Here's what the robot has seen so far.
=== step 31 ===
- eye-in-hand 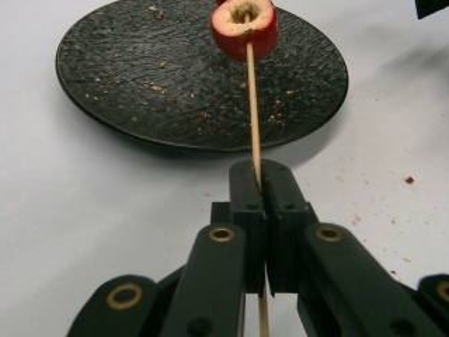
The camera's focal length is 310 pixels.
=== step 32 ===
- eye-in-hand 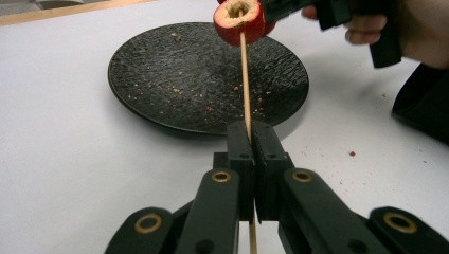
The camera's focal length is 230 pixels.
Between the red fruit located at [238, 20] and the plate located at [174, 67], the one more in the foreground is the red fruit.
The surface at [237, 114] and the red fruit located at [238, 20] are 0.080 m apart.
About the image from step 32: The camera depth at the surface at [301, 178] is 0.071 m.
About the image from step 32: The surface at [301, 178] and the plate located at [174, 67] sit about 0.219 m from each other.
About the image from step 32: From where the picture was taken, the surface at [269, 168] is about 0.076 m away.
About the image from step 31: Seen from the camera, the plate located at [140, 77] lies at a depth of 0.216 m.
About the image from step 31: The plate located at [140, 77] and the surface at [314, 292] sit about 0.191 m from each other.
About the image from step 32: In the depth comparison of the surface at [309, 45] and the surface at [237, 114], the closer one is the surface at [237, 114].
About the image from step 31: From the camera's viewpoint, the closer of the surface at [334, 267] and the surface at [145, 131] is the surface at [334, 267].
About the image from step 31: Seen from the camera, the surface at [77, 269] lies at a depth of 0.139 m.
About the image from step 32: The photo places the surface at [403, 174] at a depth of 0.197 m.
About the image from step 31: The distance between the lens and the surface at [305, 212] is 0.074 m.
